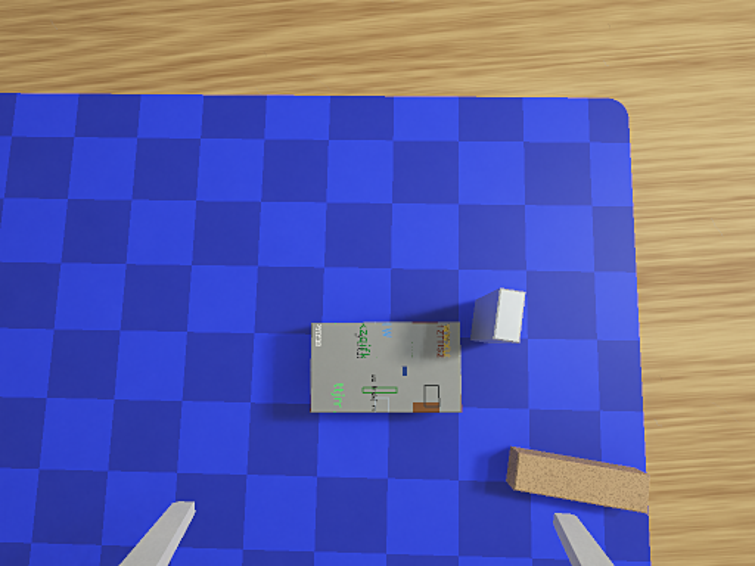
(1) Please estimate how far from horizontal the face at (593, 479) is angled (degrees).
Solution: 0
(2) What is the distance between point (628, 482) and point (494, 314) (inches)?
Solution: 5.2
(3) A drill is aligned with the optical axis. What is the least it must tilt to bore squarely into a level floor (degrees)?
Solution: 7
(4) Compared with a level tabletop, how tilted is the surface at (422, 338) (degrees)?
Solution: 0
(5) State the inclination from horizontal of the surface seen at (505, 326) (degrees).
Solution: 1
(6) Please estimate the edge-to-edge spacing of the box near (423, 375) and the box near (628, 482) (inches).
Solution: 1.6
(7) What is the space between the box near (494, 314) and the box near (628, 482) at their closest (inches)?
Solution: 2.5
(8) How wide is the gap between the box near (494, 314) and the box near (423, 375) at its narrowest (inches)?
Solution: 0.4
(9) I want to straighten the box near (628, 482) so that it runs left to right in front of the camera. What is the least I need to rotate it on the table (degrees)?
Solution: 9
